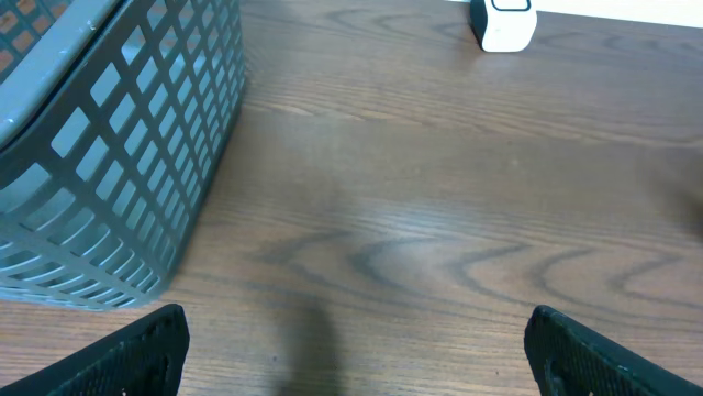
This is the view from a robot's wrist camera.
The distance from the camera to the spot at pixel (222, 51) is 15 in.
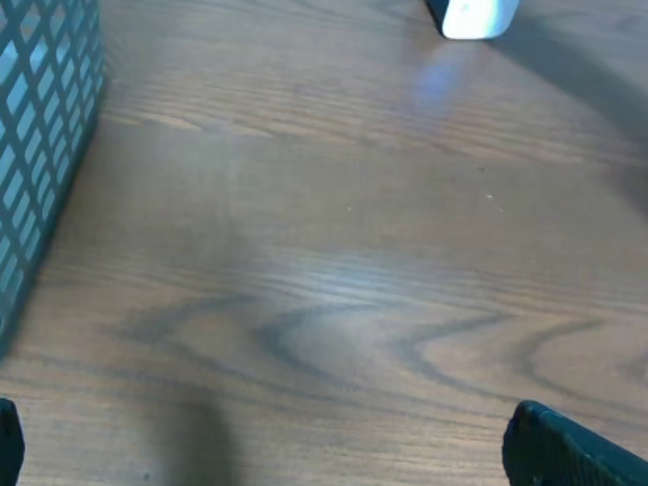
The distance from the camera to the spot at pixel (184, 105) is 20 in.
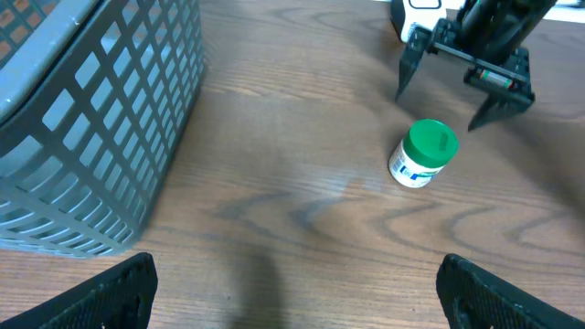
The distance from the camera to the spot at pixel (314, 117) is 20 in.
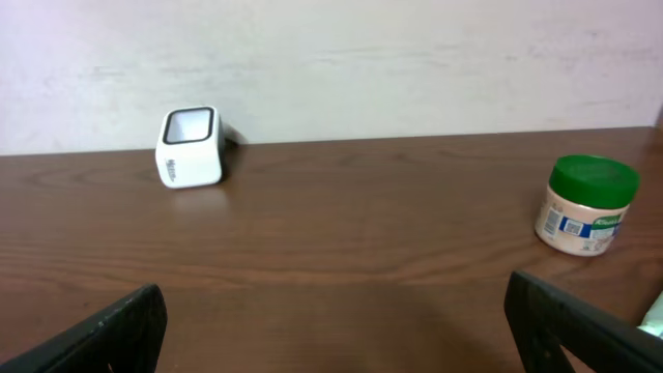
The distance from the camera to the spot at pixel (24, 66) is 23 in.
